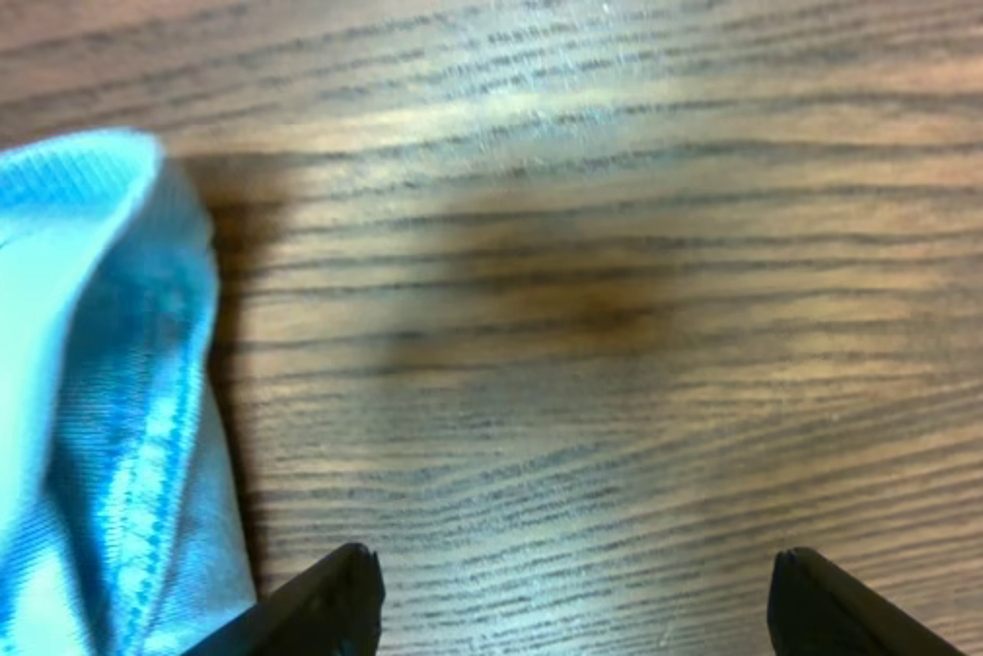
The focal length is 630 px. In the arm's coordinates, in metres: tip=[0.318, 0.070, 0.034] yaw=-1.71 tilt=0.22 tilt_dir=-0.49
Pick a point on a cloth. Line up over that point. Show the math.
Cloth: at (102, 555)
Spot straight below the gripper: (559, 466)
Gap right in the picture ~ -0.086 m
Gap up in the picture ~ -0.009 m
Picture right, in the arm's axes = (cos(yaw), sin(yaw)) = (cos(-1.71), sin(-1.71)) = (-0.139, -0.990)
Picture up, in the arm's axes = (-sin(yaw), cos(yaw)) = (0.990, -0.139)
Move = gap right * picture right + gap up * picture up = -0.086 * (-0.139, -0.990) + (-0.009) * (0.990, -0.139) = (0.003, 0.086) m
New position = tip + move = (0.318, 0.070) + (0.003, 0.086) = (0.321, 0.156) m
Length of the move = sqrt(0.003**2 + 0.086**2) = 0.086 m
Already lined up (within 0.02 m)? 0.086 >= 0.02, so no
